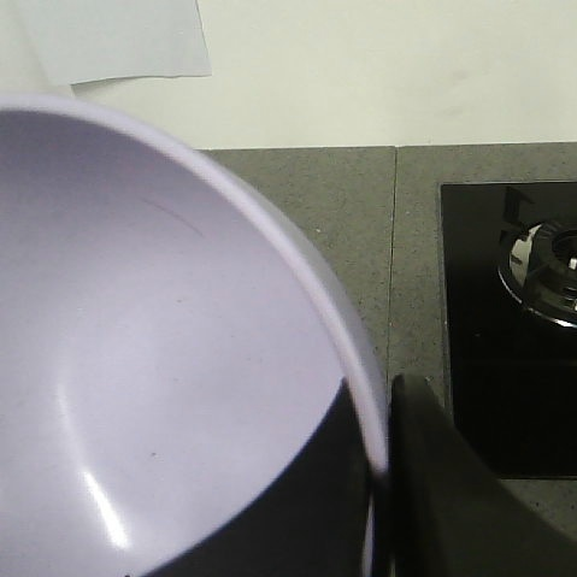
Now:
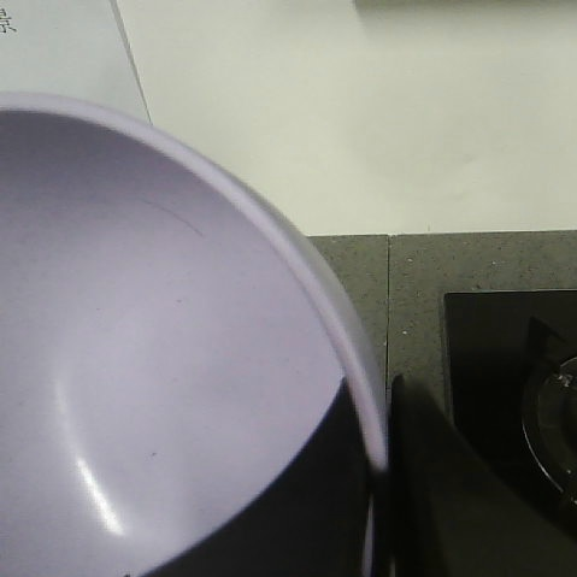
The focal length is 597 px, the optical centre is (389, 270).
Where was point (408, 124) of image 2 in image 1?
[413, 45]
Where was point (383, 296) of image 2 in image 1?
[390, 188]
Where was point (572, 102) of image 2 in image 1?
[546, 26]
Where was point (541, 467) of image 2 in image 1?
[509, 291]
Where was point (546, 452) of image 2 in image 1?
[514, 280]
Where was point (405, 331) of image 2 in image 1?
[407, 211]
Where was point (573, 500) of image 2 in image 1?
[532, 309]
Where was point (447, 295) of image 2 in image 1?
[442, 187]
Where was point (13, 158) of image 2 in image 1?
moved
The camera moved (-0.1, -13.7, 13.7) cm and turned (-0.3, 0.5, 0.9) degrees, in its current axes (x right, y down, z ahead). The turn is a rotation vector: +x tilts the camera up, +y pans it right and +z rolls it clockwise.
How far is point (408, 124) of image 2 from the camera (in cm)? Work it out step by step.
In image 1: (413, 45)
Lens distortion: small
Without the rotation = (413, 45) rotated by (0.3, -0.5, -0.9) degrees = (404, 41)
Disparity in y = 41 - 124 = -83 px
Pixels from centre = 41 - 270 = -229 px
Depth = (focal length * move down - pixels from centre * move ahead) / disparity = (597 * (-13.7) - (-229) * 13.7) / (-83) = (-8178.9 - (-3137.3)) / (-83) = -5041.6 / (-83) = 60.7 cm
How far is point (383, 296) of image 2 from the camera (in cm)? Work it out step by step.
In image 1: (390, 188)
Lens distortion: small
Without the rotation = (390, 188) rotated by (0.3, -0.5, -0.9) degrees = (383, 185)
Disparity in y = 185 - 296 = -111 px
Pixels from centre = 185 - 270 = -85 px
Depth = (focal length * move down - pixels from centre * move ahead) / disparity = (597 * (-13.7) - (-85) * 13.7) / (-111) = (-8178.9 - (-1164.5)) / (-111) = -7014.4 / (-111) = 63.2 cm
